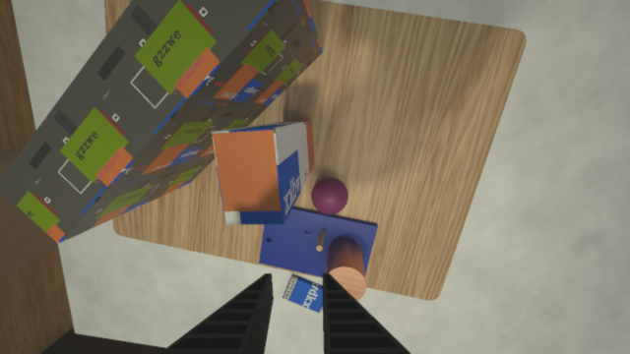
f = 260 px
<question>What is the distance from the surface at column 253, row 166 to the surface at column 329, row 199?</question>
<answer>Approx. 14 cm</answer>
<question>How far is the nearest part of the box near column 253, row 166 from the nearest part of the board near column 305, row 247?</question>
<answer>Approx. 5 cm</answer>
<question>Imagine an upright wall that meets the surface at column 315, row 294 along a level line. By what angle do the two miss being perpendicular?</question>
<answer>Approx. 0°</answer>
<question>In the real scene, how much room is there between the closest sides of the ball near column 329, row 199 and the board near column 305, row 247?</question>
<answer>Approx. 1 cm</answer>
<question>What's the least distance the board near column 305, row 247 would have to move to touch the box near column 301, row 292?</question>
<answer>Approx. 1 cm</answer>
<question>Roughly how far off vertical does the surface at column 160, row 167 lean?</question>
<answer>Approx. 0°</answer>
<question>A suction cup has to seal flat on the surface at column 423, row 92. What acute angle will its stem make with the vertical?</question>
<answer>Approx. 0°</answer>
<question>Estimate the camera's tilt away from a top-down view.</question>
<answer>Approx. 15°</answer>
